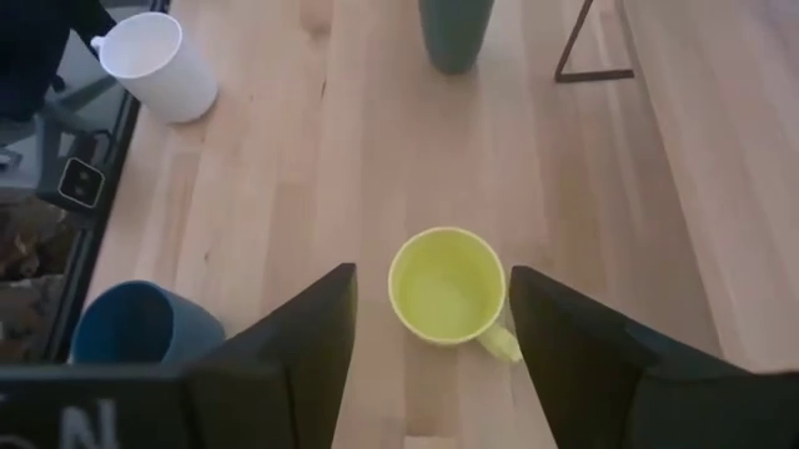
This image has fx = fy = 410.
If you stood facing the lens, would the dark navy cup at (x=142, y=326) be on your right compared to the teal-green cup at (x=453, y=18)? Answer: yes
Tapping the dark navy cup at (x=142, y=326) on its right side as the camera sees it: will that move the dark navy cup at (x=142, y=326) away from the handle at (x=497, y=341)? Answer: yes
